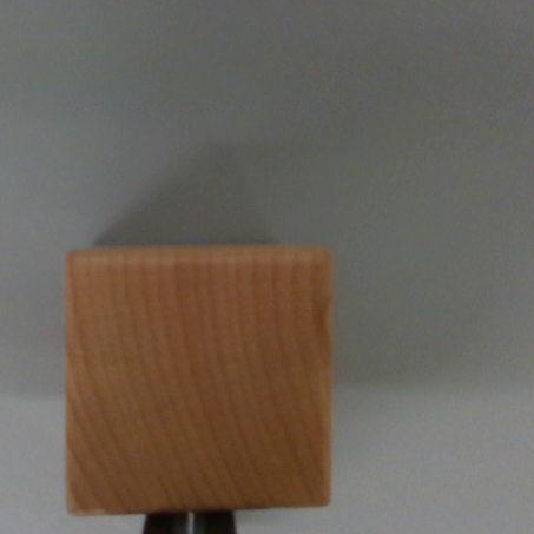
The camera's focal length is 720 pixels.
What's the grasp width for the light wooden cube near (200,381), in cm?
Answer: Roughly 4.4 centimeters.
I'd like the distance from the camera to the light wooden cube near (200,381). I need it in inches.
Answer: It's roughly 4.7 inches from the lens.
